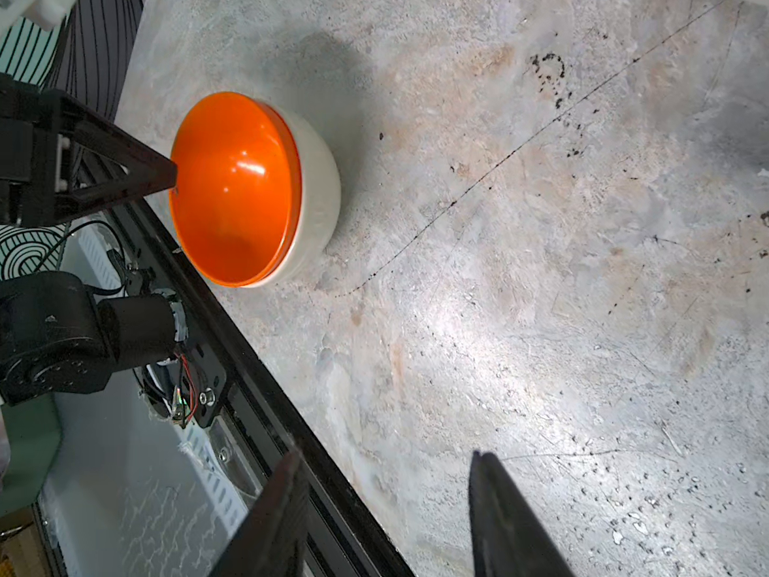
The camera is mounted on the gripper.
Horizontally, is the orange bowl located at <229, 185> to the left or right of the gripper in the frame?
left
The location of the orange bowl located at <229, 185>: how do I move the cream bowl located at <317, 198> there, using the camera's left/right, up/down and forward/back? Answer in centimeters. Count left and up and forward as positive.
[+6.8, +1.1, +4.2]
